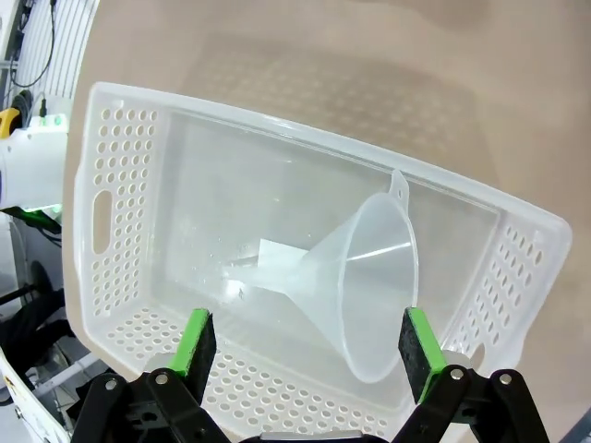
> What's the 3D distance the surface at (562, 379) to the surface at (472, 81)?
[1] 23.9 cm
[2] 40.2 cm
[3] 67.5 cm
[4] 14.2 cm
1
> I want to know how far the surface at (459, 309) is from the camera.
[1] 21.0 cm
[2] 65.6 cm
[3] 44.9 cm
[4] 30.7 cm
1
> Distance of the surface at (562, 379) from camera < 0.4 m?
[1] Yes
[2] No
1
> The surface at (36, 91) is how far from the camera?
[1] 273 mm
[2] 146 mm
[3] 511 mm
3
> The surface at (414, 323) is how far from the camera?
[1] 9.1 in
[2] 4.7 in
2
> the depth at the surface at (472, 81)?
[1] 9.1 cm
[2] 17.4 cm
2
